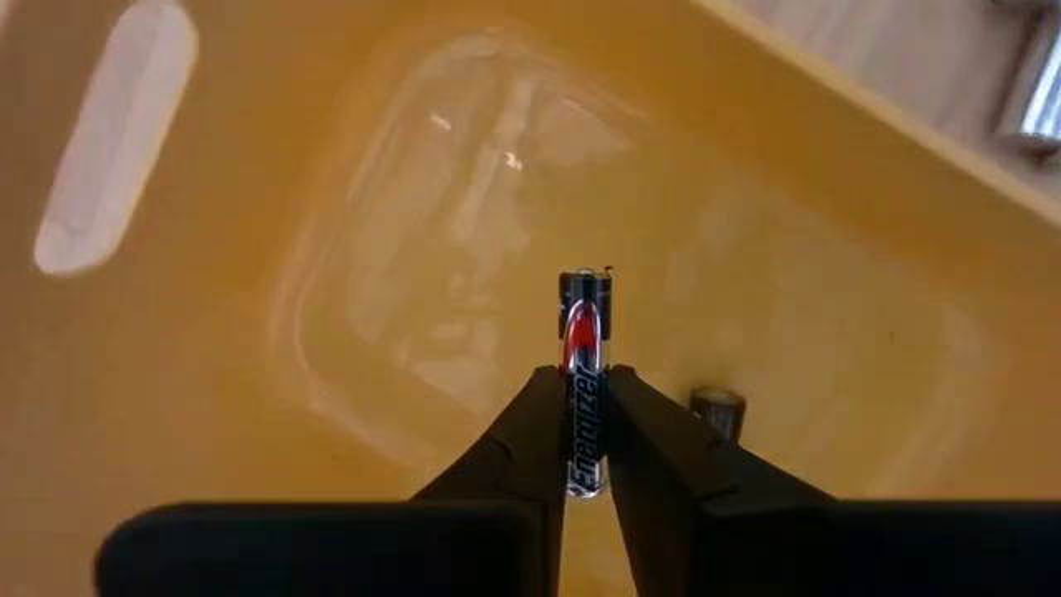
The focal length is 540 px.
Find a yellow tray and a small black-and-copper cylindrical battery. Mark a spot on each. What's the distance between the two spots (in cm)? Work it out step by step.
Yellow tray: pixel (282, 330), depth: about 14.5 cm
Small black-and-copper cylindrical battery: pixel (717, 405), depth: about 14.2 cm
Difference in the image plane: about 11.8 cm
Depth difference = 14.5 - 14.2 = 0.3 cm
Straight-line distance = sqrt(difference in the image plane^2 + depth difference^2) = sqrt(11.8^2 + 0.3^2) = 11.8 cm
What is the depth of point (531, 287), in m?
0.145
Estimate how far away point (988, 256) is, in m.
0.142
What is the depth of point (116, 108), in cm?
14.2
